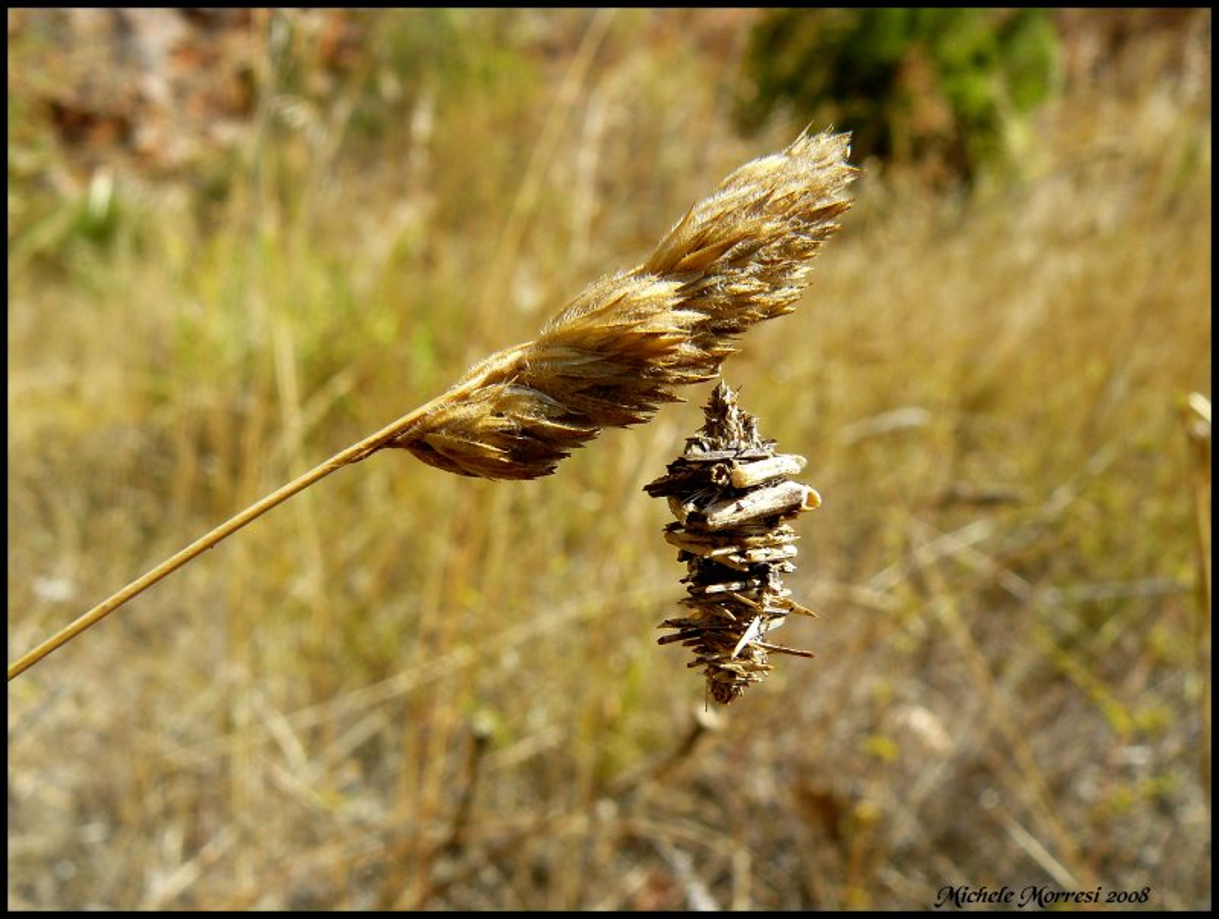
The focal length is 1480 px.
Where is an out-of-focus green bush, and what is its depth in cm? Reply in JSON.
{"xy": [904, 80], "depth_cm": 344.0}
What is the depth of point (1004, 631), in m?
1.629
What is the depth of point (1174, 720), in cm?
149.1
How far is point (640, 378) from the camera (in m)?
0.443
